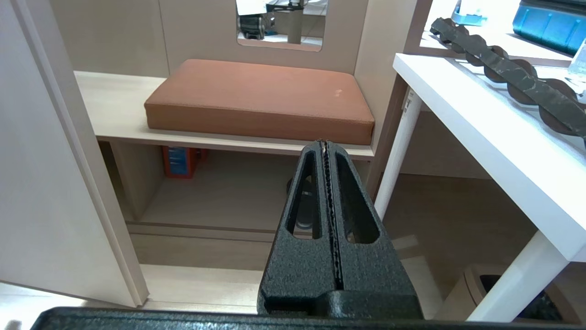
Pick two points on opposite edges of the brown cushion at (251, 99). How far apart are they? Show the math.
Real size ≈ 68.1 cm
Edge pixels: (154, 92), (368, 108)
Apparent size = √((368 - 154)² + (108 - 92)²) = 215 px
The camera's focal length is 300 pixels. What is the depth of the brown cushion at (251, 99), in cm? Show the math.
Distance = focal length · real size / apparent size = 300 · 68.1 / 215 = 95.0 cm
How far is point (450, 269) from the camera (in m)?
1.11
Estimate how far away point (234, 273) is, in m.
1.01
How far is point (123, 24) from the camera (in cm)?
113.6
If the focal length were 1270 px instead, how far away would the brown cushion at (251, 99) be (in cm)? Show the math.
Distance = focal length · real size / apparent size = 1270 · 68.1 / 215 = 402.3 cm
